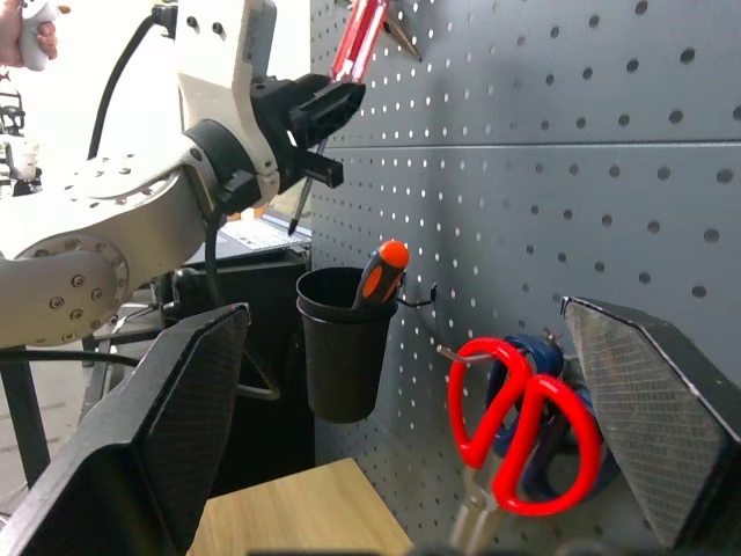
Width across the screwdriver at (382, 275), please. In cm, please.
2.7
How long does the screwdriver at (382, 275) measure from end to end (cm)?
5.2
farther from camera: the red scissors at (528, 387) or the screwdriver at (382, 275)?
screwdriver
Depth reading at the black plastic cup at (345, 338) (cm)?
34.0
